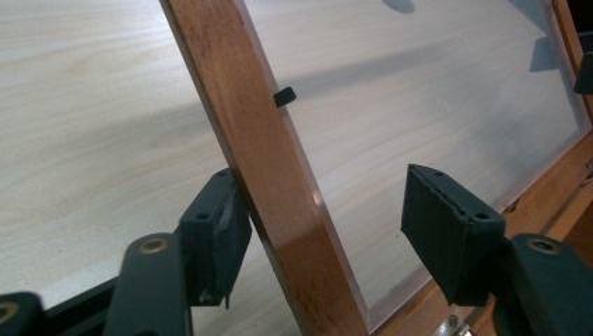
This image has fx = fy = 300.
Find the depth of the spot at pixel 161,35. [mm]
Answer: 206
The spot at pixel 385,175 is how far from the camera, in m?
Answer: 0.205
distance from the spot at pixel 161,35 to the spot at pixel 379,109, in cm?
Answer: 16.6
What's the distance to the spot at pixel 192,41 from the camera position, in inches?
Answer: 3.0
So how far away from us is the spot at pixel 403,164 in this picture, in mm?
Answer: 216
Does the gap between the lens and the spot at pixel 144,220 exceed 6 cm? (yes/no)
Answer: yes
